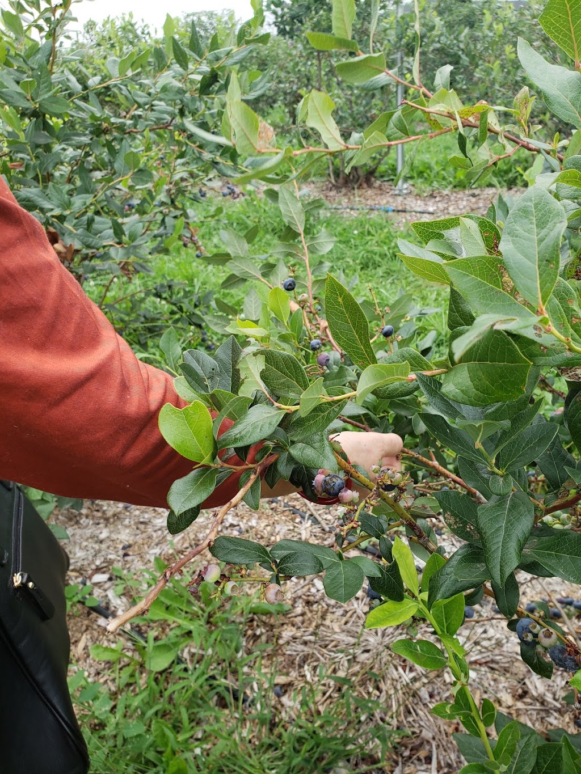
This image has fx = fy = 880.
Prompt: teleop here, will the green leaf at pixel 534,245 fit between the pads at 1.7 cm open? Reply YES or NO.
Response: NO

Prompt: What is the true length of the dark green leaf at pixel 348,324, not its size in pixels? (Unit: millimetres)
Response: I make the dark green leaf at pixel 348,324 about 66 mm.

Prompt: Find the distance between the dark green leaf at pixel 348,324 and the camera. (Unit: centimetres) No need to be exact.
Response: The camera is 59 cm from the dark green leaf at pixel 348,324.

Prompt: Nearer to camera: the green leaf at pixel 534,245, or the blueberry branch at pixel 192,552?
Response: That would be the green leaf.

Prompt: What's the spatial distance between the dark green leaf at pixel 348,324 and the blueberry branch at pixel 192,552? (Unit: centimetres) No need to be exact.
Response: Around 18 cm.

